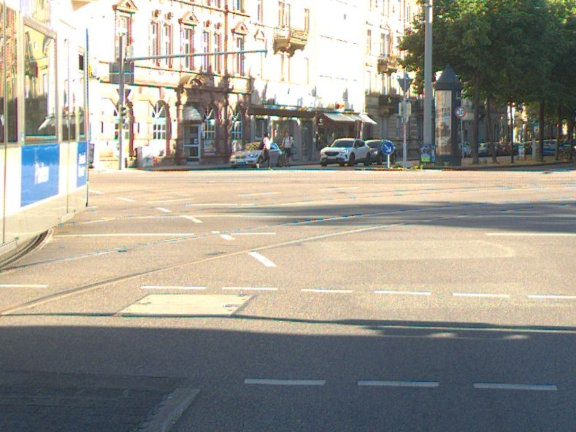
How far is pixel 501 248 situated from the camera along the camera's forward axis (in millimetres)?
14546

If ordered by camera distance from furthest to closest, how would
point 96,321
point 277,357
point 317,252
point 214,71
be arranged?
1. point 214,71
2. point 317,252
3. point 96,321
4. point 277,357

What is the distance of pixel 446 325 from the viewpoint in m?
9.02

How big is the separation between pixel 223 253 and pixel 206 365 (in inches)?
255

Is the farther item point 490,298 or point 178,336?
point 490,298

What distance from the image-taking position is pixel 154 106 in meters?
65.9

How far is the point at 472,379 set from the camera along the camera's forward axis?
717 cm

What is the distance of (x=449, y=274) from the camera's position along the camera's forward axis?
1198 centimetres

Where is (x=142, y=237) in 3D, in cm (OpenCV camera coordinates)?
(-191, 26, 1612)

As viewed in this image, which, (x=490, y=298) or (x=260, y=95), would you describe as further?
(x=260, y=95)

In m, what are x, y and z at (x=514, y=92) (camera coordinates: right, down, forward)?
(15.23, -7.93, 78.33)

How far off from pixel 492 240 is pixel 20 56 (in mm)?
6714

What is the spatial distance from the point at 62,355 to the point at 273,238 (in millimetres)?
8027

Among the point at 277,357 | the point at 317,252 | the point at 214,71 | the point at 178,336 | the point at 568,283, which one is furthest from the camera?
the point at 214,71

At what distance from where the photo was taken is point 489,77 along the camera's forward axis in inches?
2857

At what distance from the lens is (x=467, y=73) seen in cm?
6918

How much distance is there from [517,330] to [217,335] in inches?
87.4

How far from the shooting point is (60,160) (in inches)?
576

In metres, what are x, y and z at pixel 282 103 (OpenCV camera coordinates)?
(-0.37, -7.12, 79.21)

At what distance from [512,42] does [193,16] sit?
737 inches

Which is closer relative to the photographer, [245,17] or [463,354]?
[463,354]

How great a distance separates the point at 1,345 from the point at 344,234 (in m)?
8.59

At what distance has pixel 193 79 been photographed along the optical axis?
69168 mm
